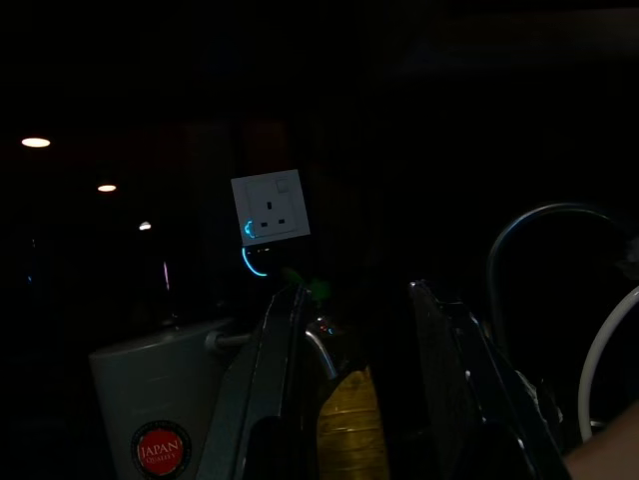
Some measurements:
Input: Find the true width of the white wall socket located at <270, 199>.
A. 8 centimetres B. 5 centimetres
Output: A
Input: Could you tell me how far apart the red label located at <161, 447> and the white wall socket located at <270, 199> really are?
A. 29 centimetres B. 14 centimetres
Output: A
Input: Camera-to-red label located at <161, 447> range?
A. 21 centimetres B. 32 centimetres
Output: B
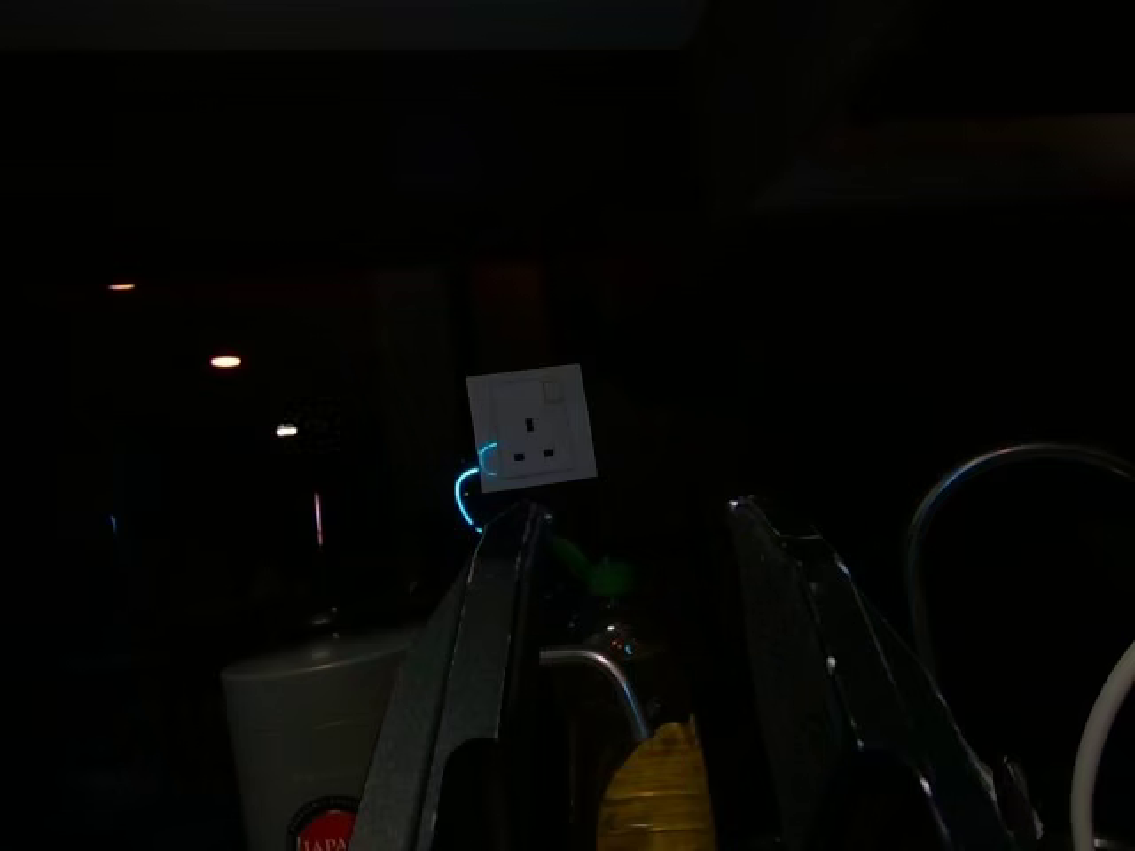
Input: Find the true width of the wall socket located at <529, 412>.
A. 8 centimetres B. 44 centimetres C. 25 centimetres D. 14 centimetres
Output: A
Input: Camera-to-wall socket located at <529, 412> range?
A. 90 centimetres B. 154 centimetres C. 52 centimetres
Output: C
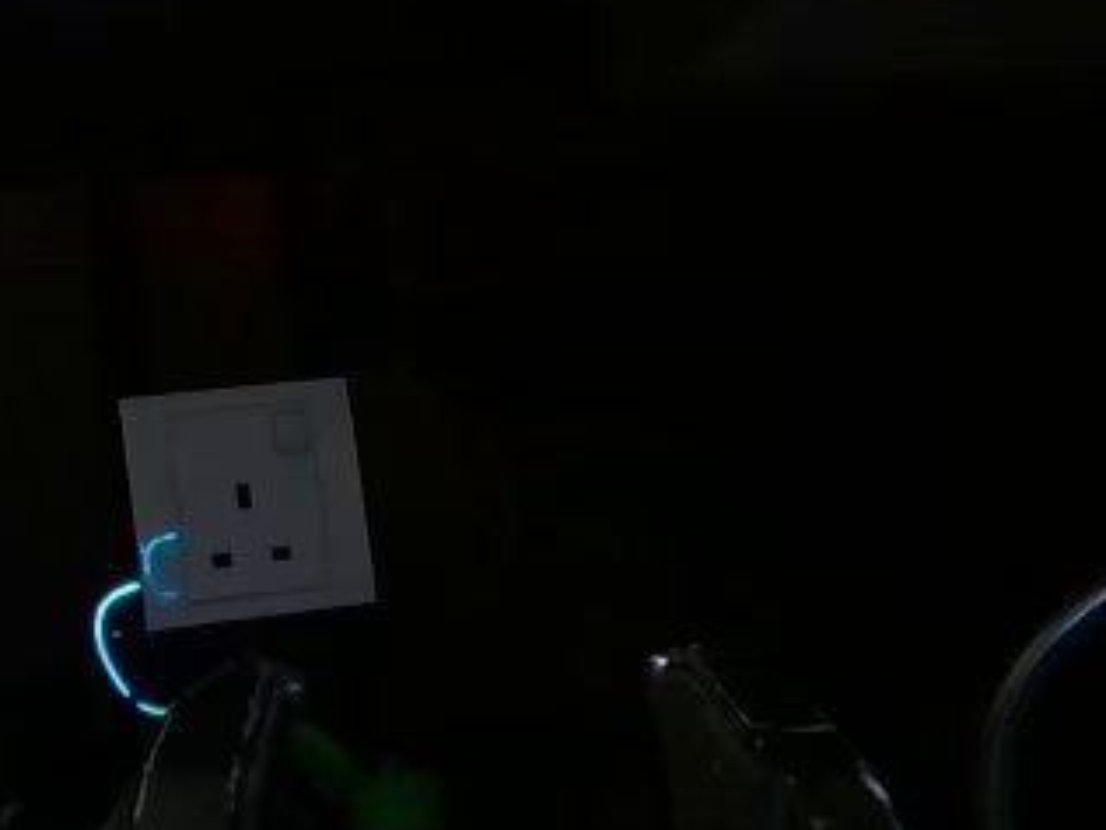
Input: Camera-to-wall socket located at <243, 474> range?
A. 72 centimetres B. 37 centimetres C. 101 centimetres D. 52 centimetres
Output: D
